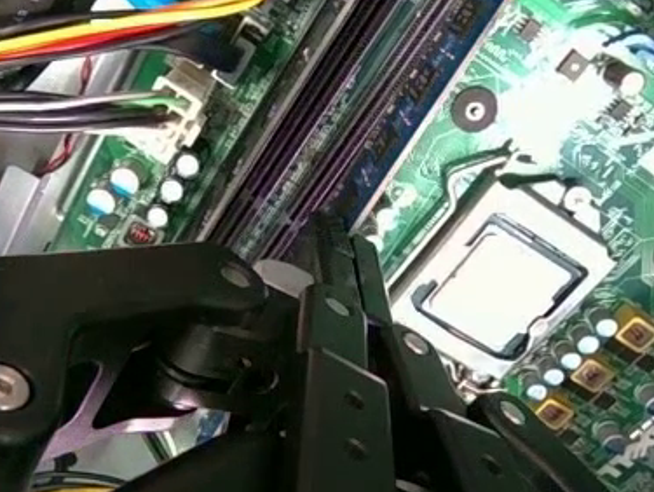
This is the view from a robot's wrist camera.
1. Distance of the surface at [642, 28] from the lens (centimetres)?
The surface at [642, 28] lies at roughly 17.9 cm from the camera.
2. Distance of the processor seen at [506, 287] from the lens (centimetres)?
The processor seen at [506, 287] lies at roughly 20.6 cm from the camera.
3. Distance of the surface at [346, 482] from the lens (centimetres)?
The surface at [346, 482] lies at roughly 7.7 cm from the camera.
